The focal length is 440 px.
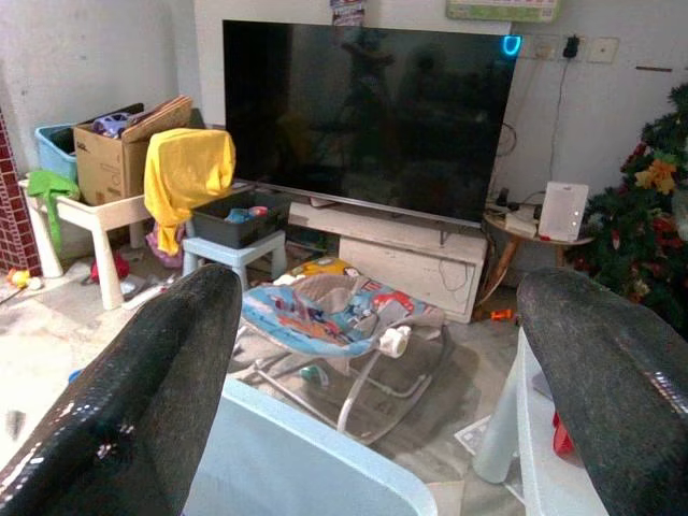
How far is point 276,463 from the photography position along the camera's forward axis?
37.7cm

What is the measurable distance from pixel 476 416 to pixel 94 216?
1358 mm

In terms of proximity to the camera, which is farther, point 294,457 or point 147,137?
point 147,137

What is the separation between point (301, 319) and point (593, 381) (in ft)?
3.627

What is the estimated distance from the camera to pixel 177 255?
1571 mm

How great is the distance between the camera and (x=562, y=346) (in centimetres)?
8.3

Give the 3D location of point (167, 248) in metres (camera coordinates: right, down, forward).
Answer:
(-0.602, -0.017, 1.514)

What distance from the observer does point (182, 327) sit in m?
0.071

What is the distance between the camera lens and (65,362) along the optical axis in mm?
1337

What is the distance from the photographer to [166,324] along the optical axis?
7.0cm

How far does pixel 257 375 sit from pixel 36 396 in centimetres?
60.2

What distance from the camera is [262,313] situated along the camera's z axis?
1029mm

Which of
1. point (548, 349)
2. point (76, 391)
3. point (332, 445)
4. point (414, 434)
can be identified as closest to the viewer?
point (76, 391)

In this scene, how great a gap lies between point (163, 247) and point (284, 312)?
62.3 centimetres

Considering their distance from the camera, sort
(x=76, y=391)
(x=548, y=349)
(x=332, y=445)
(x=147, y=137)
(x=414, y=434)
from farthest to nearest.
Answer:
(x=147, y=137) > (x=414, y=434) > (x=332, y=445) > (x=548, y=349) > (x=76, y=391)

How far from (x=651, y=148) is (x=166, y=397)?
70.45 inches

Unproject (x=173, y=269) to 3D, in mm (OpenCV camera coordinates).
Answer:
(-718, 67, 1878)

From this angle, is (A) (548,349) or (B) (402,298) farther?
(B) (402,298)

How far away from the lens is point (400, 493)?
326 millimetres

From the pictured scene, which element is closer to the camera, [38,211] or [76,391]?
[76,391]

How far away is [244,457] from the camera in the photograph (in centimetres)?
39.4

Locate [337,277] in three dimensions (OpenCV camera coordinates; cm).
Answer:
(-1.2, 7.7, 140.2)

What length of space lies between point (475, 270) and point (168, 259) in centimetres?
110.1
